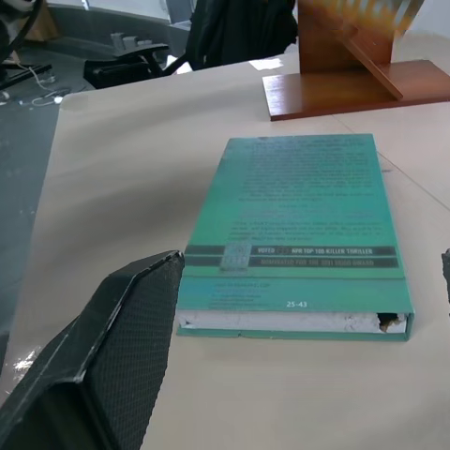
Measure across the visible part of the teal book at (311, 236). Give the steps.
Physical size ≈ 15.4 cm
Edge pixels: (192, 234), (396, 238)
Size in pixels = √((396 − 192)² + (238 − 234)²) = 204 px
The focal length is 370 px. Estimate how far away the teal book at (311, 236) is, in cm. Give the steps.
Depth = focal length × physical size / size in pixels = 370 × 15.4 / 204 = 27.9 cm
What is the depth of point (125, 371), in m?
0.065
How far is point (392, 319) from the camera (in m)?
0.223
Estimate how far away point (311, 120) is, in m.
0.491
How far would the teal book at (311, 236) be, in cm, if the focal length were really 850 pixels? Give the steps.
Depth = focal length × physical size / size in pixels = 850 × 15.4 / 204 = 64.2 cm
